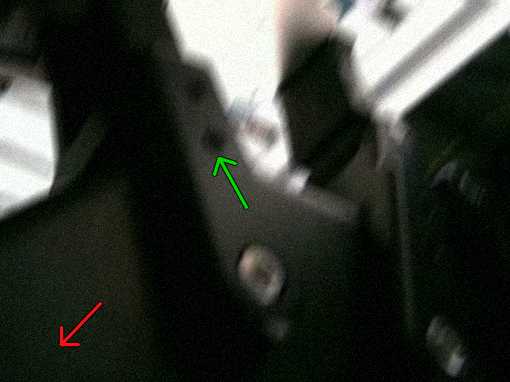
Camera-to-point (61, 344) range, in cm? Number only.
6.0
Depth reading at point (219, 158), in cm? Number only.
8.2
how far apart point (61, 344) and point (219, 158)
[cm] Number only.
3.4
